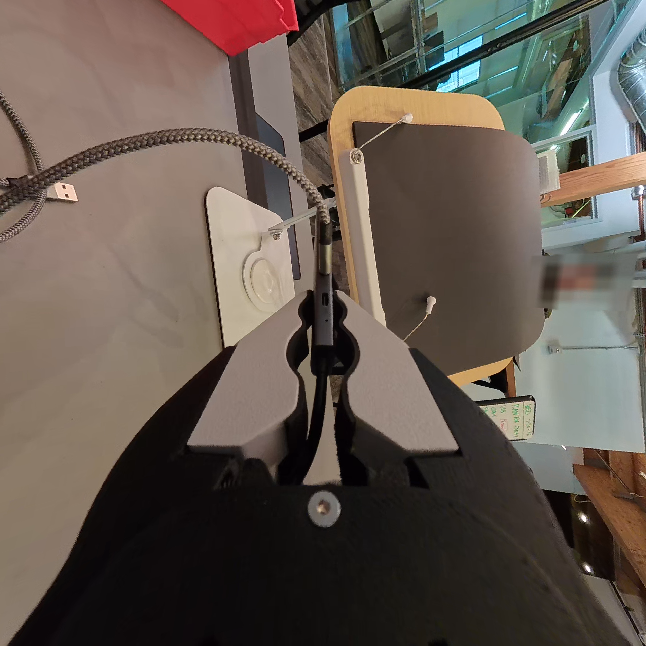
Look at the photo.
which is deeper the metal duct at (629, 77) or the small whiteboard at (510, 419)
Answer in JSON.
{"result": "metal duct"}

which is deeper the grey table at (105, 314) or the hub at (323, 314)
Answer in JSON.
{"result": "grey table"}

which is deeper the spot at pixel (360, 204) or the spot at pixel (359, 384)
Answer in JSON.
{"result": "spot at pixel (360, 204)"}

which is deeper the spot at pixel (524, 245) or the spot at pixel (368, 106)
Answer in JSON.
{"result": "spot at pixel (524, 245)"}

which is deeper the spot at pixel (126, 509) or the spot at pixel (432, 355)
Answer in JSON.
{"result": "spot at pixel (432, 355)"}

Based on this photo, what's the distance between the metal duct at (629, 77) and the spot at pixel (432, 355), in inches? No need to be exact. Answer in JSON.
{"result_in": 153}

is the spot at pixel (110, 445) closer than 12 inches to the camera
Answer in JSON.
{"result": true}

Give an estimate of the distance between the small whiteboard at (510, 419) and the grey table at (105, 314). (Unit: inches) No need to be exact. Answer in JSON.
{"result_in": 60}

